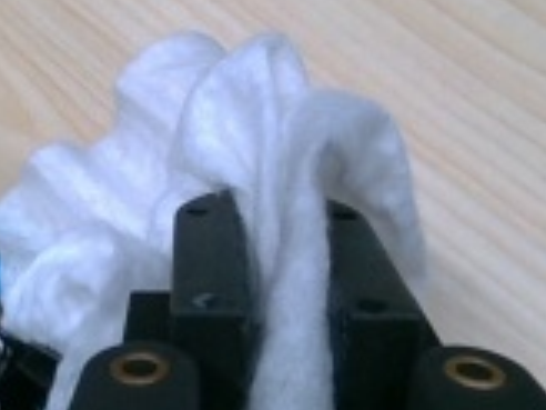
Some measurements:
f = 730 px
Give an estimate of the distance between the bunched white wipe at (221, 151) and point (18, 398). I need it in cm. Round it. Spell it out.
four centimetres
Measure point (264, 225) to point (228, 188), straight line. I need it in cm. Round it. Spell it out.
one centimetre
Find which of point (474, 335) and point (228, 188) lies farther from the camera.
point (474, 335)
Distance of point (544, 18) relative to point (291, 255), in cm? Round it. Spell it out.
thirteen centimetres
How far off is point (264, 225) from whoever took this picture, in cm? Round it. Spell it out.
ten centimetres
